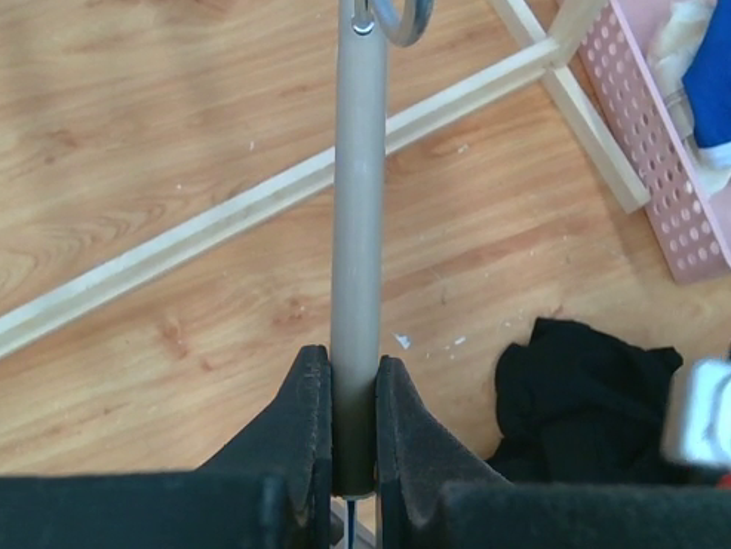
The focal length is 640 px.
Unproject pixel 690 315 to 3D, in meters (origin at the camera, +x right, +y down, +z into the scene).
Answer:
(0.246, 0.031, 0.483)

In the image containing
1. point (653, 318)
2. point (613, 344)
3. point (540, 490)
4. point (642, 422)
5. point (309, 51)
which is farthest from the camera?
point (309, 51)

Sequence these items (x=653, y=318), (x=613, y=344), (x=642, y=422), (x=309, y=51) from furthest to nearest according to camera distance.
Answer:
(x=309, y=51), (x=653, y=318), (x=613, y=344), (x=642, y=422)

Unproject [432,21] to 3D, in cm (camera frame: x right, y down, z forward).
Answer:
(5.5, -20.8, 53.1)

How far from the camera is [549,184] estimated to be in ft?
1.649

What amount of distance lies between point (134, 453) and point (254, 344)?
0.367 feet

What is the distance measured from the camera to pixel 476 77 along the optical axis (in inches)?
18.42

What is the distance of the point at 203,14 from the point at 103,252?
212 mm

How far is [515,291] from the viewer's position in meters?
0.482

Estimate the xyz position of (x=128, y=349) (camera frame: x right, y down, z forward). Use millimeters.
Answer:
(-172, 54, 461)

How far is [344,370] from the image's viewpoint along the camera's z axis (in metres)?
0.126

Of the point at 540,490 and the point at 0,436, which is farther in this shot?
the point at 0,436

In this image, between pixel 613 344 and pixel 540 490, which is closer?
pixel 540 490

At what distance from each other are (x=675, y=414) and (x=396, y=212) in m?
0.282

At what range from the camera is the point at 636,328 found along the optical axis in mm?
479

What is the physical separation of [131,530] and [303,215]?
46.1 cm

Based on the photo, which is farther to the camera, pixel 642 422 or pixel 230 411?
pixel 230 411

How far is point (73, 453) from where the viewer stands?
443mm

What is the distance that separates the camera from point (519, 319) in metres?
0.477

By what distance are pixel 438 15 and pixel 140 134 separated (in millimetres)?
260

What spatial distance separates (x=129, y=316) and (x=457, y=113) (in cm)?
28.9

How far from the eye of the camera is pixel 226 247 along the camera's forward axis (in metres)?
0.481

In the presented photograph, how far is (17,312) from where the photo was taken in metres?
0.420
